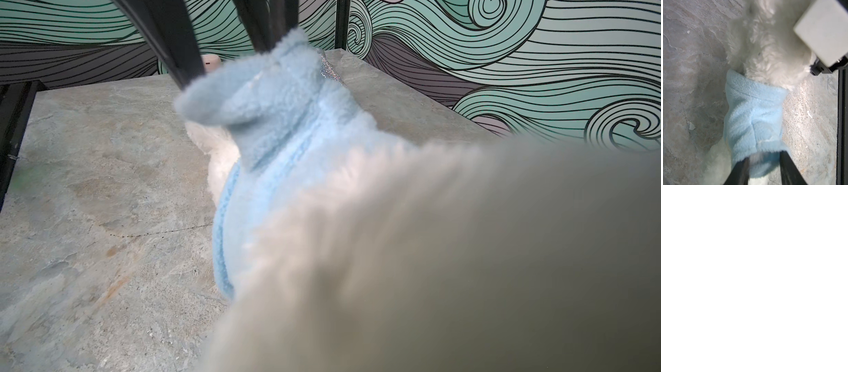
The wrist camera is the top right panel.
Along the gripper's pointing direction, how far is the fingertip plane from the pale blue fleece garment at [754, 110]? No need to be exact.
The pale blue fleece garment at [754, 110]: 2 cm.
